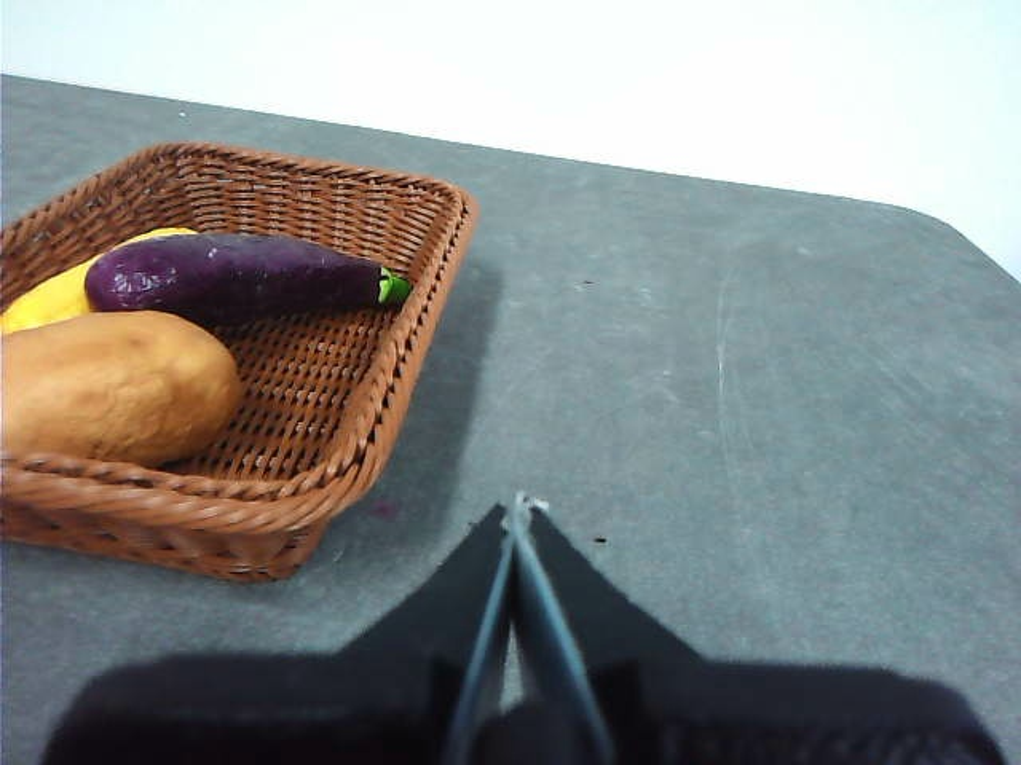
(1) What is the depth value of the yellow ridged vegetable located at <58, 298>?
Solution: 26.9 cm
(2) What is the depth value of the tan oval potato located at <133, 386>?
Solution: 23.2 cm
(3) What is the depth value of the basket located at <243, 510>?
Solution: 19.7 cm
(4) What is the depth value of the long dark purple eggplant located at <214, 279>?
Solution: 28.7 cm
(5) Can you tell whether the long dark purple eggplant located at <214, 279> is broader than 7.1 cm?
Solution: no
